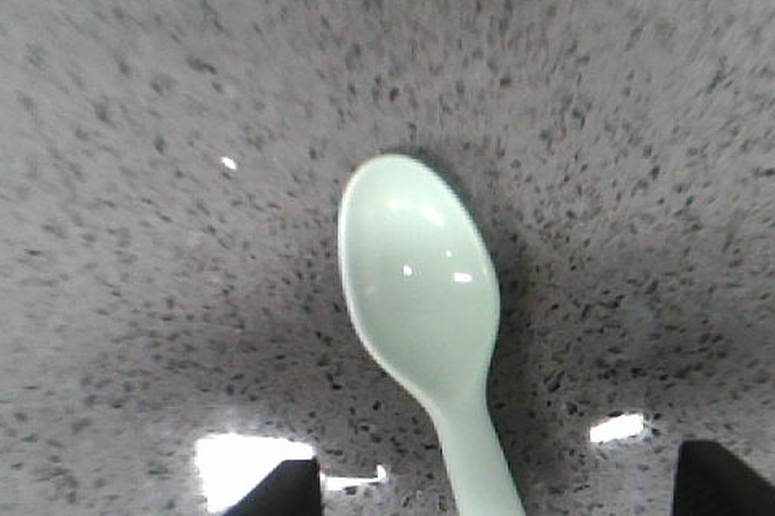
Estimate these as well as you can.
vertical end effector jog to the spoon at (425, 294) in wrist frame:
0.009 meters up.
the spoon at (425, 294) left/right of gripper:
Left.
